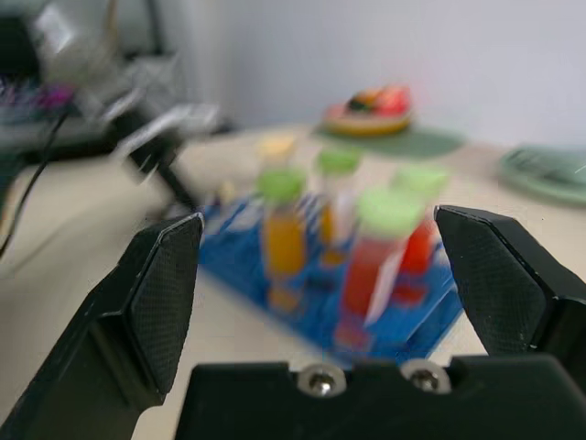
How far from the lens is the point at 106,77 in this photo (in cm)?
33.5

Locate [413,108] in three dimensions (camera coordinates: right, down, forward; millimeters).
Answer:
(294, -258, 859)

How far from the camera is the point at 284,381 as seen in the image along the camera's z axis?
0.157 feet

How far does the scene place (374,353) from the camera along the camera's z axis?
9.63 inches

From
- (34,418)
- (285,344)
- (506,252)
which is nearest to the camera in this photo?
(34,418)

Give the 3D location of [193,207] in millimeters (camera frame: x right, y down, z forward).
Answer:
(-108, -12, 416)

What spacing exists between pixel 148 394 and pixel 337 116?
814 millimetres

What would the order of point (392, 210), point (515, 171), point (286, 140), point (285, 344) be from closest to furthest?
point (392, 210) < point (285, 344) < point (286, 140) < point (515, 171)

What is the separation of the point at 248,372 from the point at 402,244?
0.178 m

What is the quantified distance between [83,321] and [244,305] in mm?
260

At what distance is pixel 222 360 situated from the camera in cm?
25.9

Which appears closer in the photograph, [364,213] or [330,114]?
[364,213]

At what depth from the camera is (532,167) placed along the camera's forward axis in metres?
0.533

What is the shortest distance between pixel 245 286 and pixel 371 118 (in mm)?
590

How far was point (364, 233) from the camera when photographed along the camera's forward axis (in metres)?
0.213

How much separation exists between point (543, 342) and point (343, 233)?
10.10 inches

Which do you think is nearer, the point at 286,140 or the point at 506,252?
the point at 506,252

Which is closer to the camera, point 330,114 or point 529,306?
point 529,306

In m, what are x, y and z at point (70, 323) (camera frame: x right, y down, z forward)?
(-0.037, 0.018, 0.061)

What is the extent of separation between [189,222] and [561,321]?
0.081m

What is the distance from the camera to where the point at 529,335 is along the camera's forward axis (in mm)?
65

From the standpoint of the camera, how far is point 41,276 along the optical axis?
364 mm

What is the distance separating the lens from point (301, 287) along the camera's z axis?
28.4 cm
